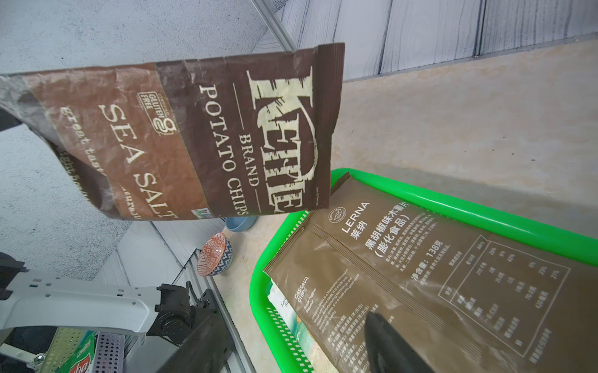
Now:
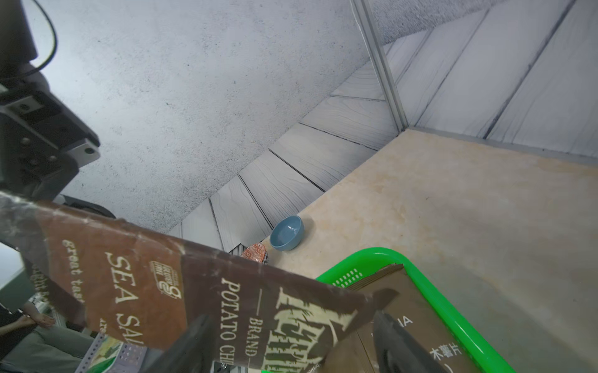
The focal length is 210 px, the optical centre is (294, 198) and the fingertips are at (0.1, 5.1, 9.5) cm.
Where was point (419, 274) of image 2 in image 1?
[363, 173]
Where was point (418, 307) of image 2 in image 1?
[370, 193]
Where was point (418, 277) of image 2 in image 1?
[363, 176]
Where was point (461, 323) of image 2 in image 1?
[405, 188]
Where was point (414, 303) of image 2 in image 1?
[367, 192]
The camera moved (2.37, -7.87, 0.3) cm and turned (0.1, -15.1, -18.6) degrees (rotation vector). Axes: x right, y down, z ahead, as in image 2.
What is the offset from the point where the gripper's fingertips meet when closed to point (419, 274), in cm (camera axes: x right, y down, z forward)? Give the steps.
In image 1: (363, 173)
Lens distortion: small, but non-square pixels can throw off triangulation
Depth: about 27.6 cm
Right of the camera: about 16.4 cm
Down from the camera: about 9.3 cm
Offset = (right, down, depth) - fingertips = (16.4, 9.3, 27.6) - (0.1, 5.1, 9.5) = (16.3, 4.2, 18.1) cm
Would closing now pinch that exact spot? no
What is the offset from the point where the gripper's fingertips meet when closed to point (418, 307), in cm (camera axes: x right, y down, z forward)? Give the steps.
In image 1: (370, 193)
Lens distortion: small, but non-square pixels can throw off triangulation
Depth: about 24.1 cm
Right of the camera: about 14.3 cm
Down from the camera: about 11.7 cm
Offset = (right, down, depth) - fingertips = (14.3, 11.7, 24.1) - (0.1, 5.1, 9.5) = (14.2, 6.6, 14.6) cm
Would closing now pinch that exact spot? no
